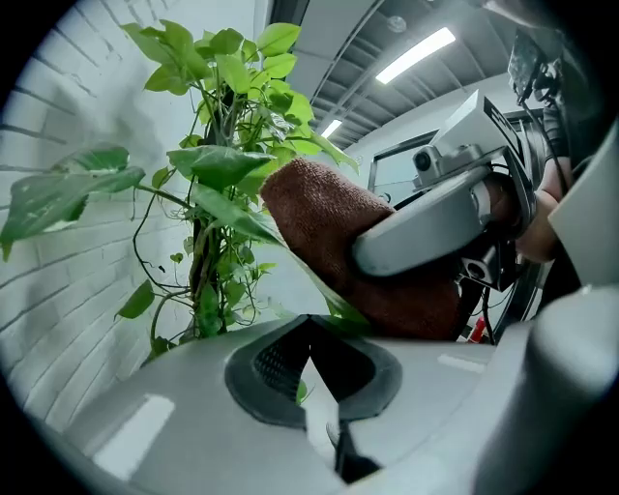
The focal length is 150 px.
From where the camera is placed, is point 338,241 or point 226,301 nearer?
point 338,241

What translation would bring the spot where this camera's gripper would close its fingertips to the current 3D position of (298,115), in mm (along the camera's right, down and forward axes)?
(-43, -440, 242)

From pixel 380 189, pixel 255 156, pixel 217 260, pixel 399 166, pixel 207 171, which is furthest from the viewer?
pixel 380 189

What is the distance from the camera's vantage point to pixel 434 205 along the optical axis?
0.217 feet

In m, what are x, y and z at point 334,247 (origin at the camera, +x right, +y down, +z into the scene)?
(0.015, 0.002, 0.088)

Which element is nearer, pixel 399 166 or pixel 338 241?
pixel 338 241

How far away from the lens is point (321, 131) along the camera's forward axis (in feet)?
10.275

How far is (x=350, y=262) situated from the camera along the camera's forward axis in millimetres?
92

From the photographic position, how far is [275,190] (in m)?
0.078

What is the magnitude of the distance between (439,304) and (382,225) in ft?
0.224

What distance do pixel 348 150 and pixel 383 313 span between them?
489.1 centimetres

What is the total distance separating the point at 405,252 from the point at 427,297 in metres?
0.039

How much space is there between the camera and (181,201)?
24.3cm

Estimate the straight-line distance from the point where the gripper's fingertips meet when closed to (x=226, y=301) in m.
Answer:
0.418

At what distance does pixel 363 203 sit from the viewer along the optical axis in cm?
8.8

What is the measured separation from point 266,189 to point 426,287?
0.398 feet

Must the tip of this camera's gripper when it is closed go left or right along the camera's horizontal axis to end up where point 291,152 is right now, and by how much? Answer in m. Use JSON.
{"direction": "left", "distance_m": 0.053}

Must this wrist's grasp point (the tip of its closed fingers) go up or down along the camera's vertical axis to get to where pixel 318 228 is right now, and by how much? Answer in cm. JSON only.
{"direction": "up", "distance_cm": 6.2}

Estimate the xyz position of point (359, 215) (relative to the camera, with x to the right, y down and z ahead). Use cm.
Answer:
(3.1, -1.8, 8.7)

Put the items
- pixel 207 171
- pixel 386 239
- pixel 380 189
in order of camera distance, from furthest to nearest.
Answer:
pixel 380 189 > pixel 207 171 > pixel 386 239

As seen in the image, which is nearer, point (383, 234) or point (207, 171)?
point (383, 234)

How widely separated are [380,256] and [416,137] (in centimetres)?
304.4

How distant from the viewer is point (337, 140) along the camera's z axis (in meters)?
3.711

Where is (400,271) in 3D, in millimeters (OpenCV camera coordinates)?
(55, 16, 80)

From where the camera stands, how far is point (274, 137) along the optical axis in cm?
25.4

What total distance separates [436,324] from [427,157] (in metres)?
0.154

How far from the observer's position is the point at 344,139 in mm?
3573
